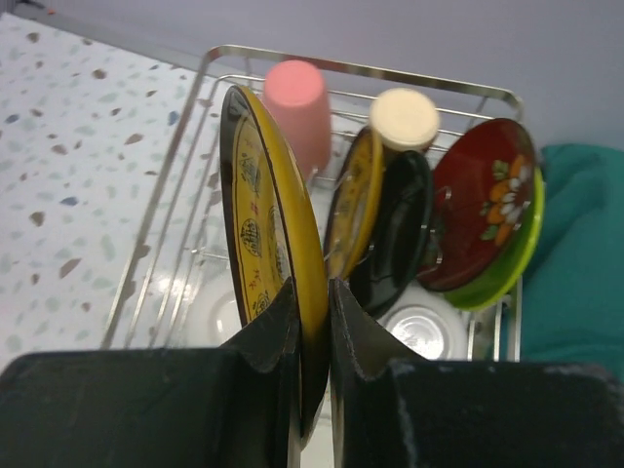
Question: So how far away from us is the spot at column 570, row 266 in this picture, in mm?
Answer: ~354 millimetres

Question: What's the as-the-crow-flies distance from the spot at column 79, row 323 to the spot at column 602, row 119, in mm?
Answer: ~579 millimetres

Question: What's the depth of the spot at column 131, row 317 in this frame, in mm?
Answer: ~399 millimetres

